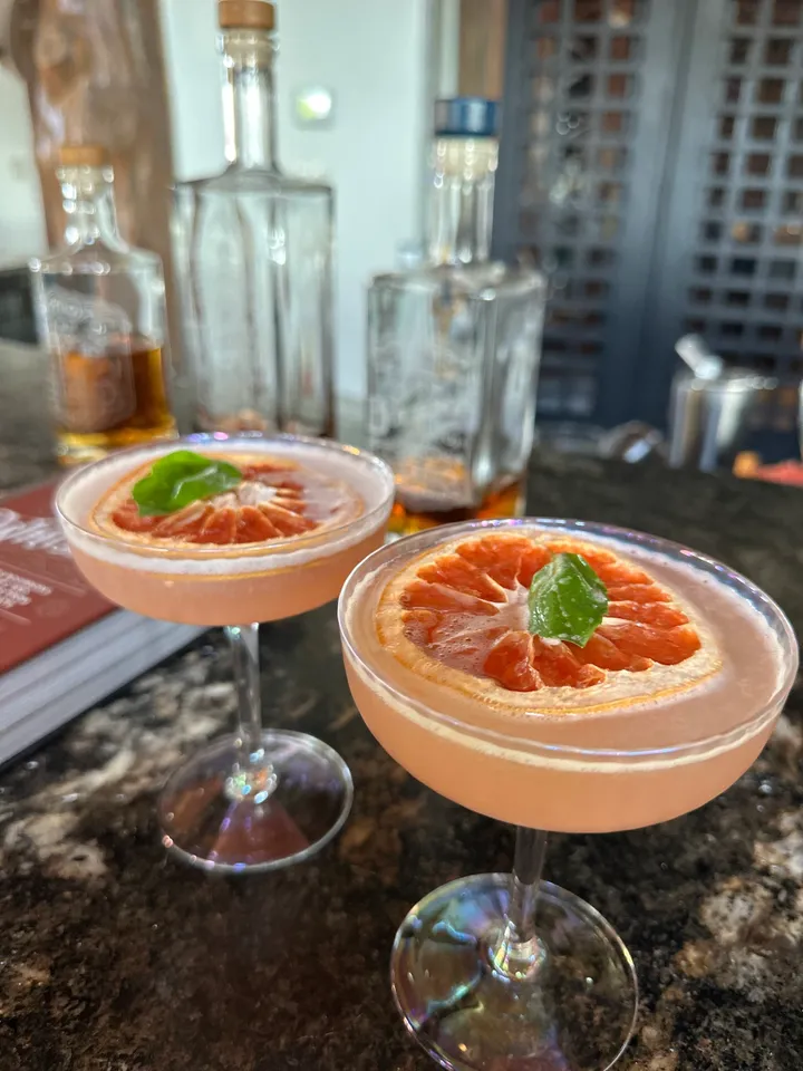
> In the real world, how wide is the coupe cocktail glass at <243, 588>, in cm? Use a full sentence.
The estimated width of the coupe cocktail glass at <243, 588> is 9.6 centimeters.
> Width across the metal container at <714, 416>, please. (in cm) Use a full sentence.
The metal container at <714, 416> has a width of 8.7 centimeters.
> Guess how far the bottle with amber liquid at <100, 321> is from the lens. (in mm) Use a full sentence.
The range from the camera to the bottle with amber liquid at <100, 321> is 588 millimeters.
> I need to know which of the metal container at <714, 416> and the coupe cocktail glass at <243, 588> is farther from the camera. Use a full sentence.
Between the metal container at <714, 416> and the coupe cocktail glass at <243, 588>, the one lying at greater depth is the metal container.
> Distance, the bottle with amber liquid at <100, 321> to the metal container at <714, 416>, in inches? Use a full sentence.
The estimated distance from the metal container at <714, 416> to the bottle with amber liquid at <100, 321> is 16.8 inches.
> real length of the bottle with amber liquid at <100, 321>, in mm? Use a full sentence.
The estimated length of the bottle with amber liquid at <100, 321> is 153 millimeters.
